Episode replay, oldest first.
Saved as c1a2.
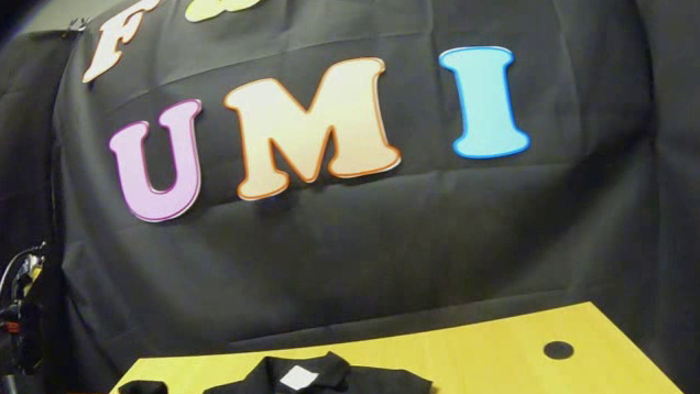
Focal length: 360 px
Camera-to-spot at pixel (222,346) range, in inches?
About 33.4 inches

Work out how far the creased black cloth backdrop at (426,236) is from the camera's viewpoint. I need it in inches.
About 30.9 inches

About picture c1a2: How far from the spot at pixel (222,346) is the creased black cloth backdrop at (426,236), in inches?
About 24.2 inches

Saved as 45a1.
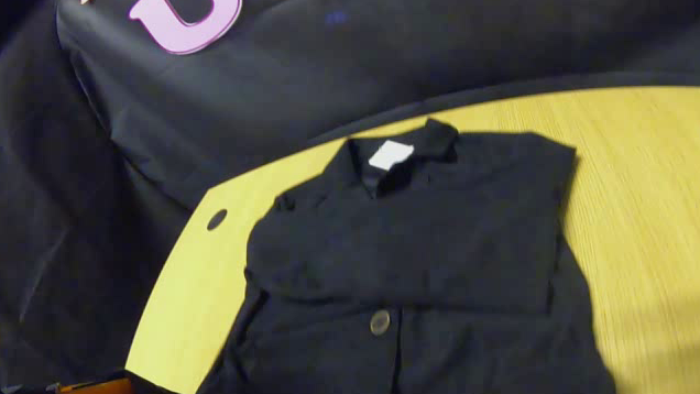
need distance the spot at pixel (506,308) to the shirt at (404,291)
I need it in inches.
About 3.8 inches

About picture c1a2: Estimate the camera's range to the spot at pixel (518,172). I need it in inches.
About 29.7 inches

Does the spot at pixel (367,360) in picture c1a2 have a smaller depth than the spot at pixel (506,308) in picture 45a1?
Nope

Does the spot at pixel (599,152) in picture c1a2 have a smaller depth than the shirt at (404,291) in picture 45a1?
Nope

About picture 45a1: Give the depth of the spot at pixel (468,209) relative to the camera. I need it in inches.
About 15.1 inches

